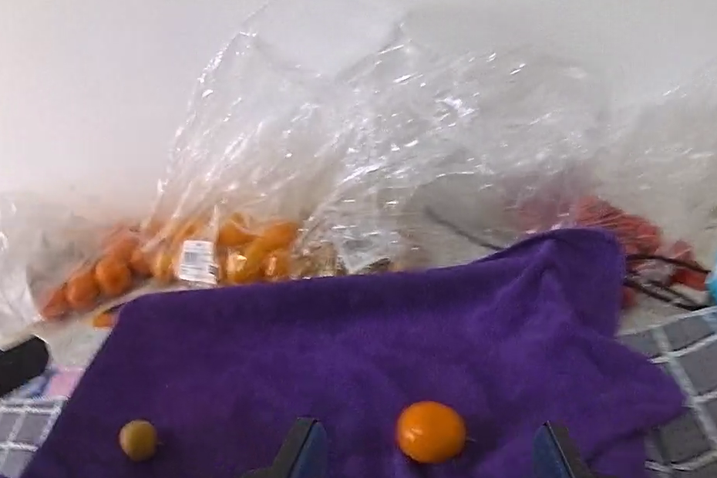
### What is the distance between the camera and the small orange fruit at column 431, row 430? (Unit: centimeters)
23 cm

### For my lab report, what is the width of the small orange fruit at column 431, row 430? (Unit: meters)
0.04 m

